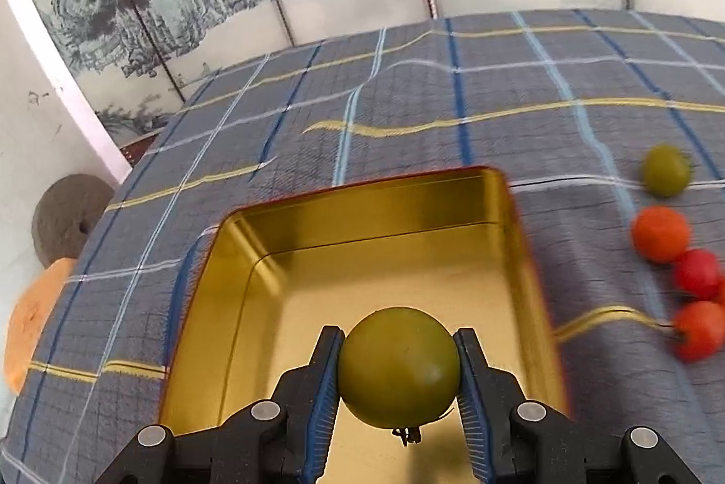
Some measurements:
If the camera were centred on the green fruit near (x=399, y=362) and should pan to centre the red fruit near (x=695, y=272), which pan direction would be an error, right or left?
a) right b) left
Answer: b)
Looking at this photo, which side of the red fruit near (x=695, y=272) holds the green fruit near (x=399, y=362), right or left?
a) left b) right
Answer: a)
